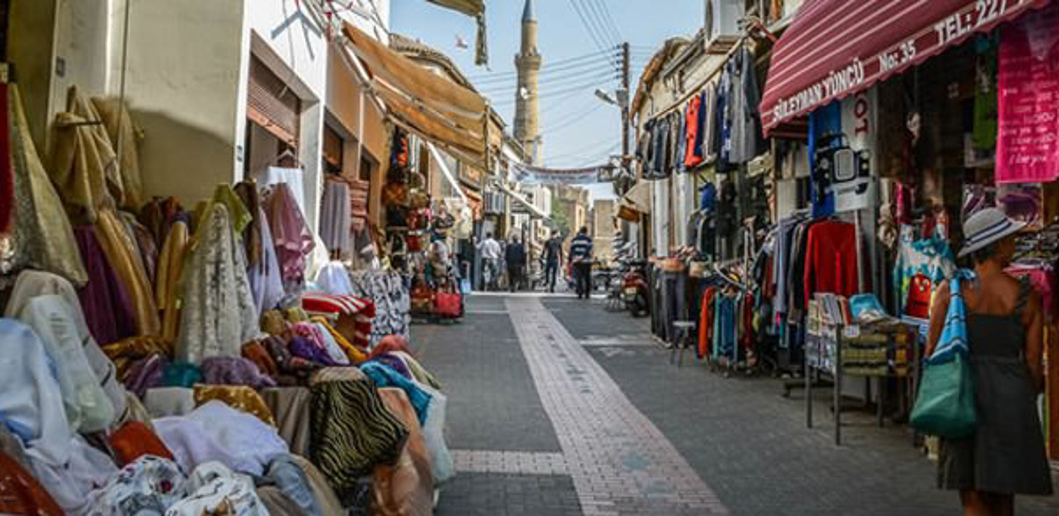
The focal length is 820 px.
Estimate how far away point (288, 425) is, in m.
4.219
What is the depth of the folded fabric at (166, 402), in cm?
414.8
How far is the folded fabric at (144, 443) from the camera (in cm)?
343.2
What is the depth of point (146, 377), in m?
4.496
